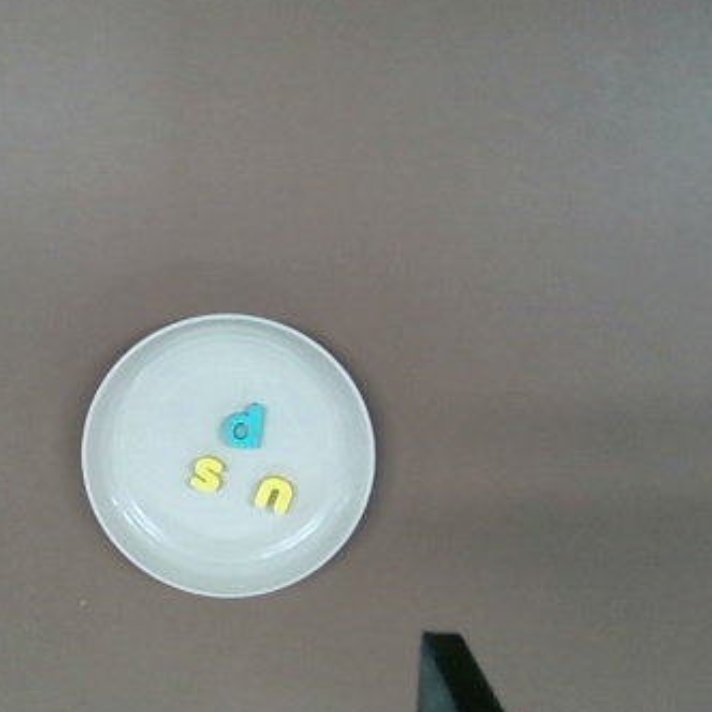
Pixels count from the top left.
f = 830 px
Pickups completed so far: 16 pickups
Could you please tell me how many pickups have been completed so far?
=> So far, 16 pickups have been completed.
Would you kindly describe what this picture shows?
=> A pale round plate holding a few small, colourful letter shapes sits on a plain brownish surface, with a dark object poking in at the bottom edge.
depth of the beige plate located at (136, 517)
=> 23.0 inches.
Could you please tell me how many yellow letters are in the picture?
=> There are two yellow letters.
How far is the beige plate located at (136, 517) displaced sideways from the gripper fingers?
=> Left: 2.2 inches.
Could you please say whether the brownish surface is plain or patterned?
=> The brownish surface looks plain, with no obvious pattern.
